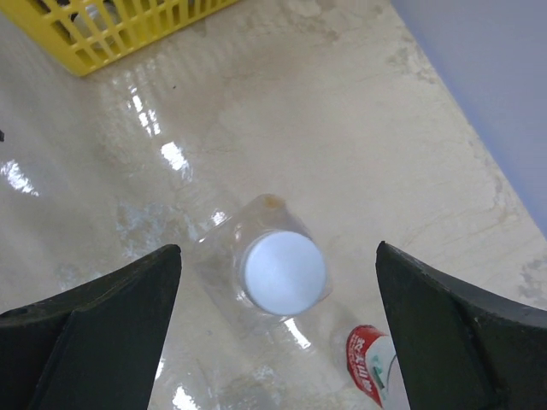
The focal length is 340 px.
What's the minimum gripper opening that fits around the white cap at pixel (284, 268)?
A) 4 cm B) 2 cm C) 17 cm D) 8 cm
A)

How far is the white cap at pixel (284, 268) to the bottle at pixel (259, 264), in cm? Round it.
1 cm

